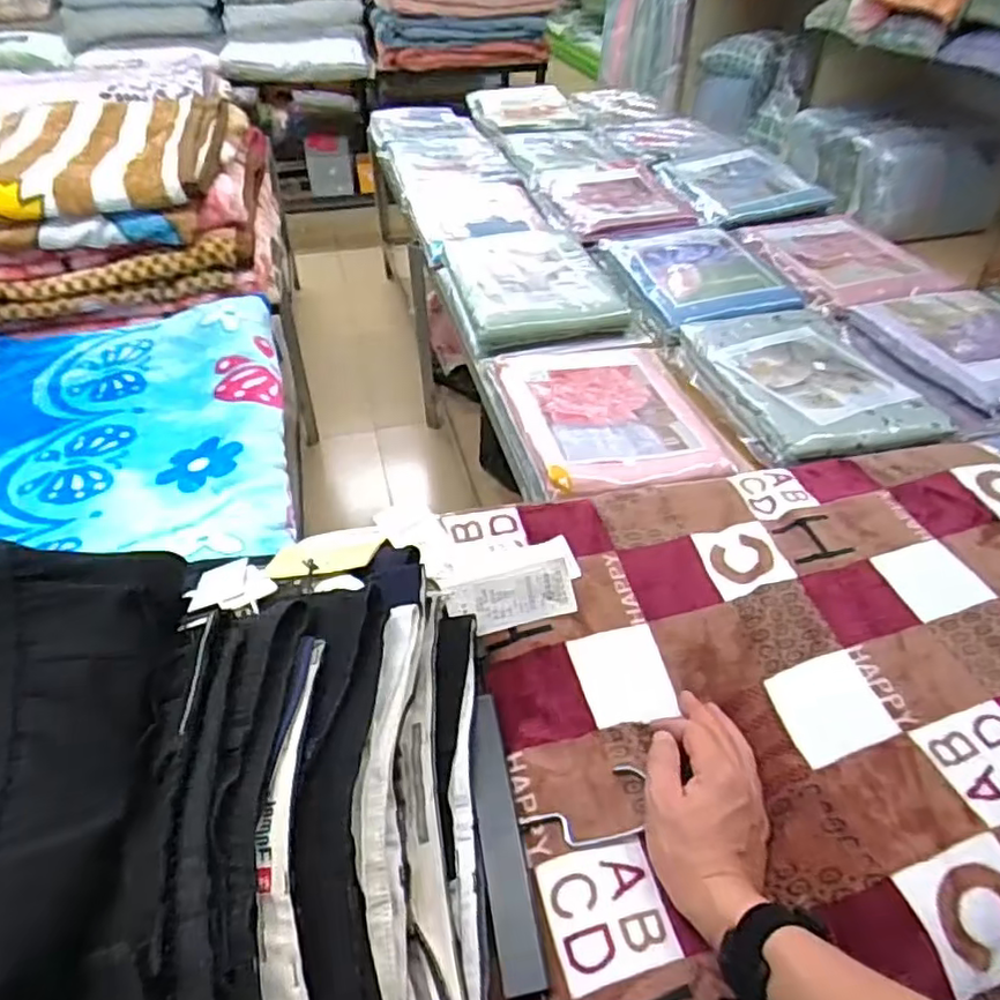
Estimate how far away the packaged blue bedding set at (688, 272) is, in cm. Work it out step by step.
Edge pixels: (598, 245), (803, 306)
Real size ≈ 43.7 cm
Apparent size = √((803 − 598)² + (306 − 245)²) = 214 px
Focal length ≈ 720 px
Distance = focal length × real size ÷ apparent size = 720 × 43.7 ÷ 214 = 147.0 cm
